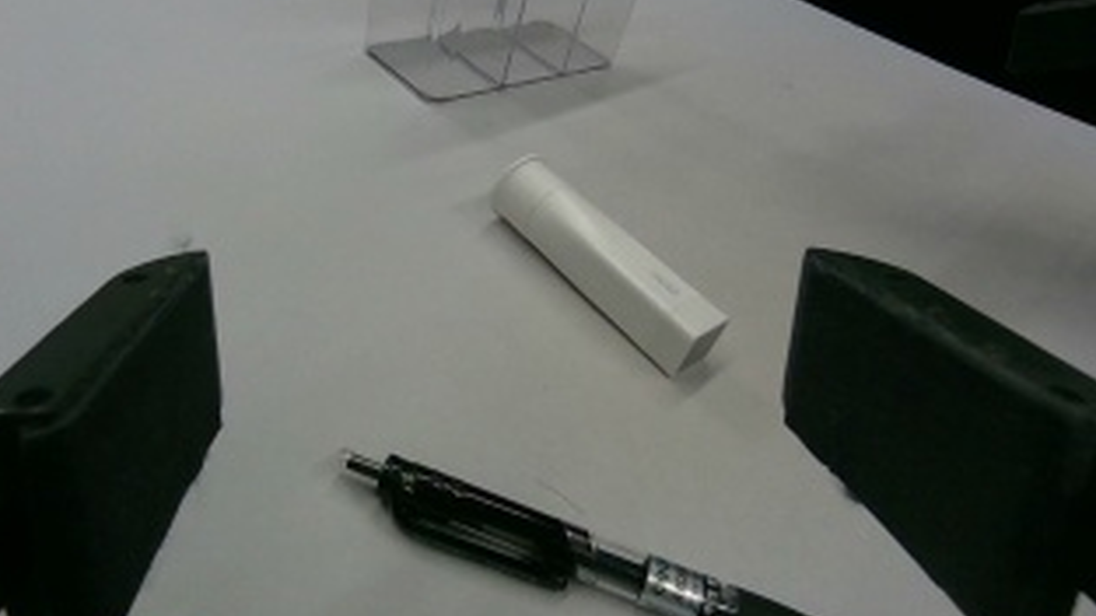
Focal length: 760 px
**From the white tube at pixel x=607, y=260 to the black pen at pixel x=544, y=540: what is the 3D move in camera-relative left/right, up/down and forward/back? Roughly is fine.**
Left by 3 cm, then down by 6 cm, then back by 7 cm.

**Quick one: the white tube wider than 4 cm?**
No.

